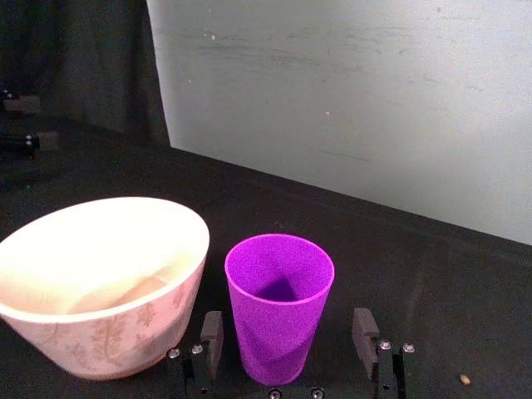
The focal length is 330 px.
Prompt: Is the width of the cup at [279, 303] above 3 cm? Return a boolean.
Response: True

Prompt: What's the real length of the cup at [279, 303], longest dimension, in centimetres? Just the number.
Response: 9.5

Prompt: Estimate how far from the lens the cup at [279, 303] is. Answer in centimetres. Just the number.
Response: 16.3

